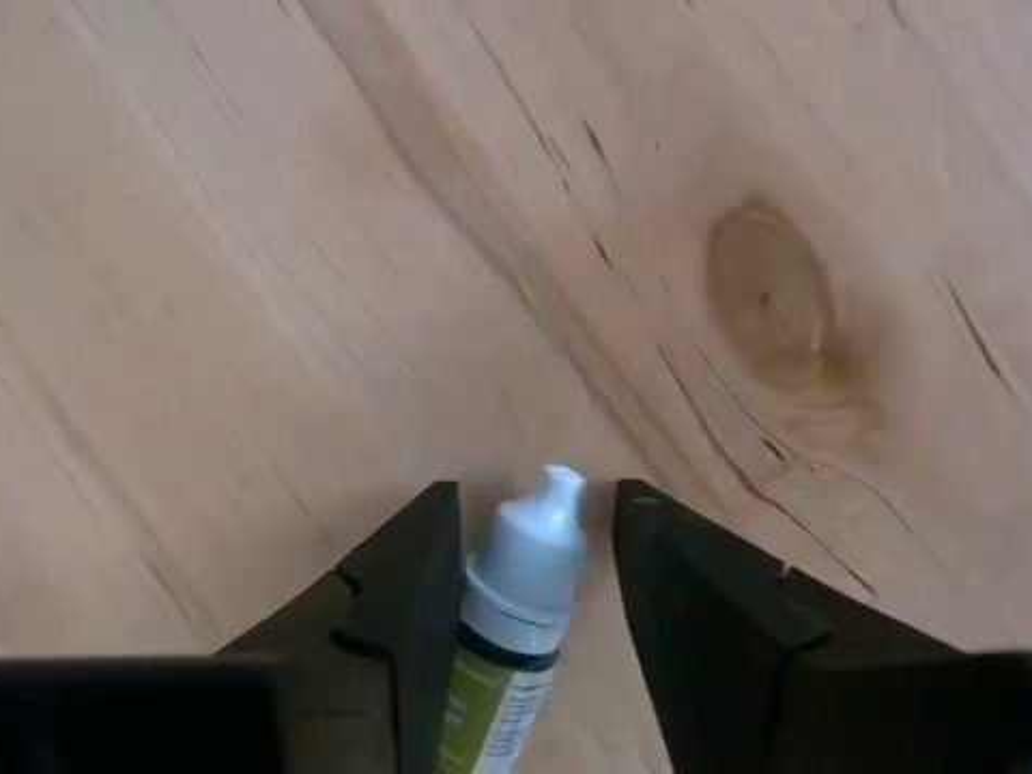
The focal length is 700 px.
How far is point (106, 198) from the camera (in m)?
0.10
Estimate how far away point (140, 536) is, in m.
0.11
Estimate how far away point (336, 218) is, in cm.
9.4
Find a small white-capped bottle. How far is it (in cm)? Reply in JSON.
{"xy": [525, 566], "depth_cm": 8.8}
